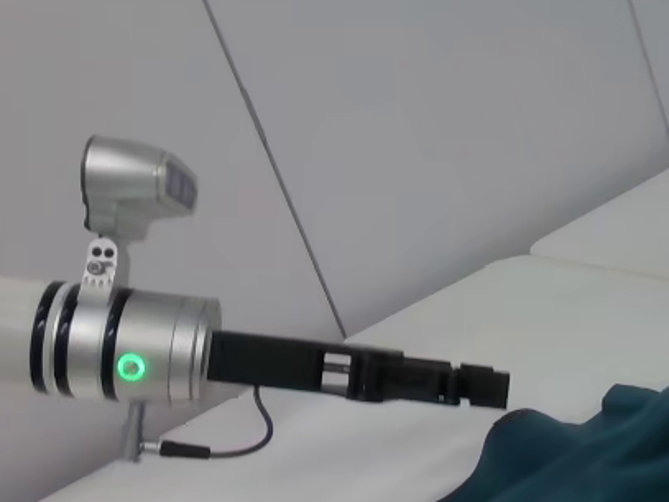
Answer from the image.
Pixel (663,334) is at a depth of 62.5 cm.
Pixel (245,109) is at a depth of 86.0 cm.
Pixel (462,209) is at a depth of 92.9 cm.
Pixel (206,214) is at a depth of 86.3 cm.
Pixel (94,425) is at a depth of 85.7 cm.
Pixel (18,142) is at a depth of 80.5 cm.
